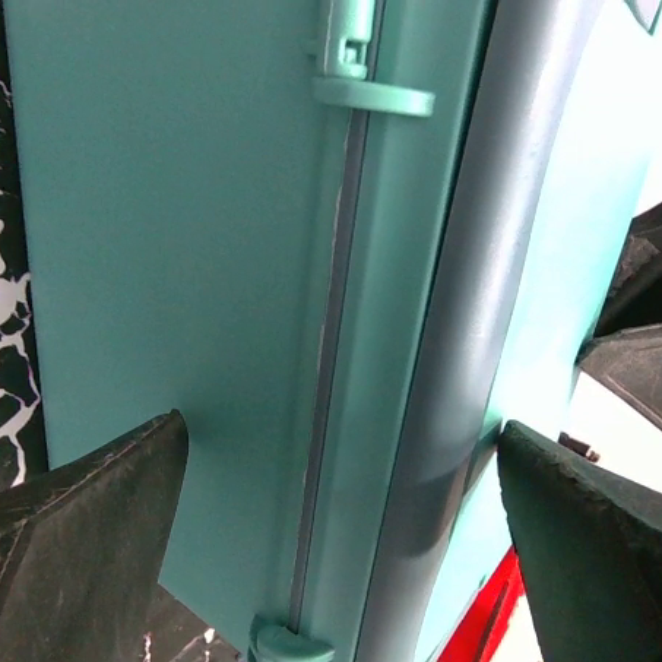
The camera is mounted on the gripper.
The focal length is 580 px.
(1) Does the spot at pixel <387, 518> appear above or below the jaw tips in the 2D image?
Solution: below
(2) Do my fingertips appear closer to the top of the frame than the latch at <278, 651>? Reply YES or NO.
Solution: YES
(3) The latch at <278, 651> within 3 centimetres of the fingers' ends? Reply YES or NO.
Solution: NO
